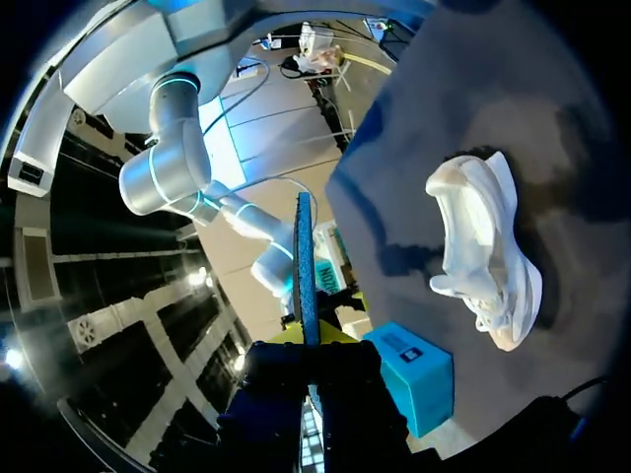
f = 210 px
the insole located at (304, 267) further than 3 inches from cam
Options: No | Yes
Yes
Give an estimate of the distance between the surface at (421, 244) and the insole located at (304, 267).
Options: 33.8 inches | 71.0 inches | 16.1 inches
16.1 inches
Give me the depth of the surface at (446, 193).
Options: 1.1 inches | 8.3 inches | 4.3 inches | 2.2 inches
8.3 inches
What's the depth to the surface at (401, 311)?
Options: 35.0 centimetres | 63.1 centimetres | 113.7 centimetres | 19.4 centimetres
63.1 centimetres
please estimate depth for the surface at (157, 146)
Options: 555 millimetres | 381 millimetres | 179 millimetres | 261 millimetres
261 millimetres
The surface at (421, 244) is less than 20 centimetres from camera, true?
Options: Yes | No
No
